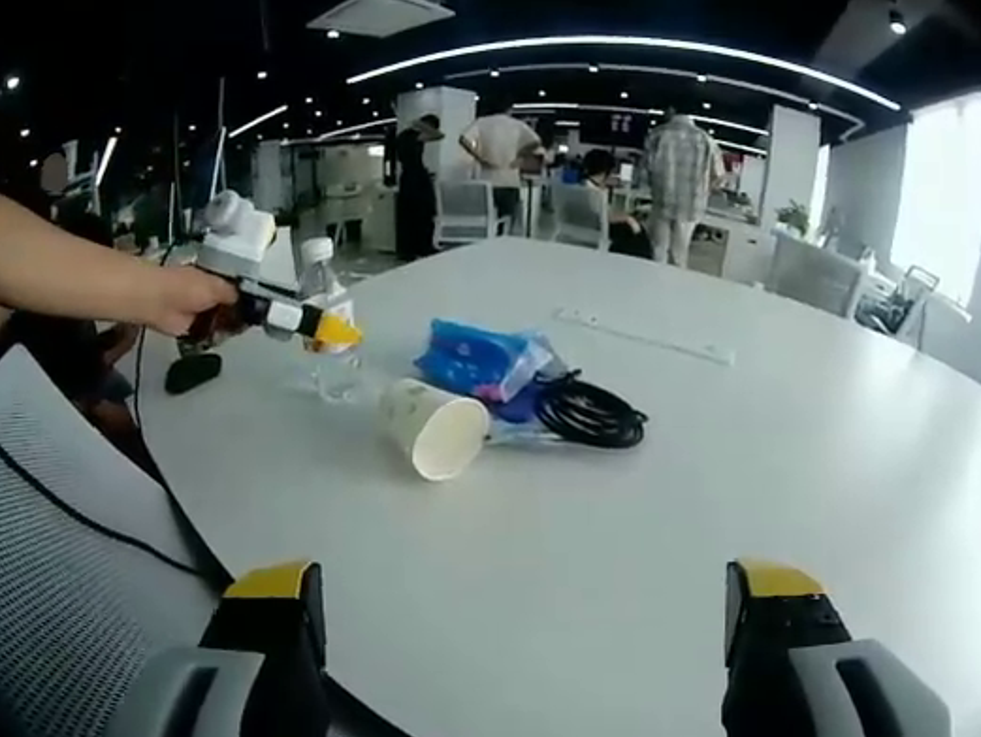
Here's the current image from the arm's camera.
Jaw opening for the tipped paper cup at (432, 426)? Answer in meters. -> It measures about 0.093 meters.
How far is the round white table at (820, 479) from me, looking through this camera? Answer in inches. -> I'd say 12.9 inches.
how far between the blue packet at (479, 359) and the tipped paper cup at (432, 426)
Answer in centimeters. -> Looks like 14.9 centimeters.
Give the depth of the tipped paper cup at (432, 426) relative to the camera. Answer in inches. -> It's roughly 11.9 inches from the lens.
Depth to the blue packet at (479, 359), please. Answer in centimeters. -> Somewhere near 43.5 centimeters.
